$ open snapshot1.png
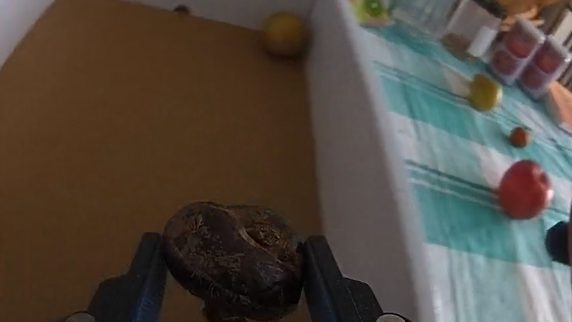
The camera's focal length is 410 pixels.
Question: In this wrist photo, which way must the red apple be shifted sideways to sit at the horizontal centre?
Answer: Left

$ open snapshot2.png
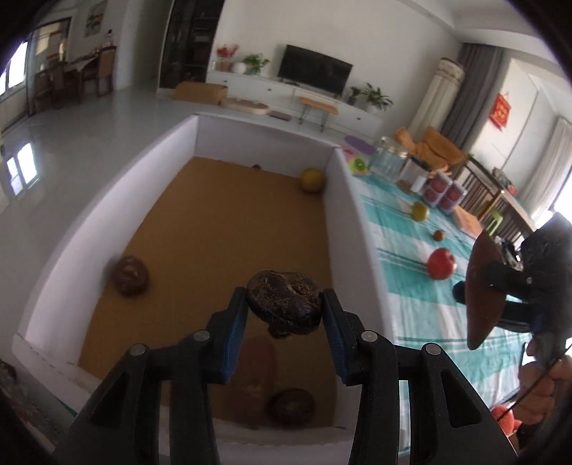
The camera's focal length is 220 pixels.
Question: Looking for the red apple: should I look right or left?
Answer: Right

